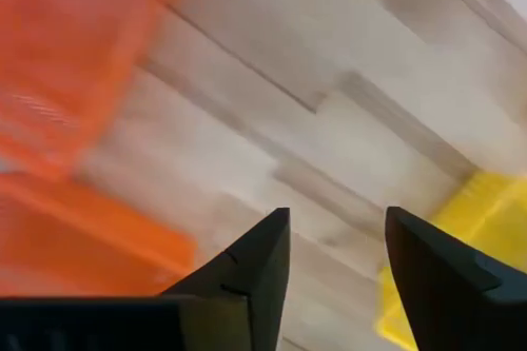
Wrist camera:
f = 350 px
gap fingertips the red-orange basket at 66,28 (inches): 9
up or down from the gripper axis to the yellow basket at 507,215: down
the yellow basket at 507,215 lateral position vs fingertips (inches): right 6
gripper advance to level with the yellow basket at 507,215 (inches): 6
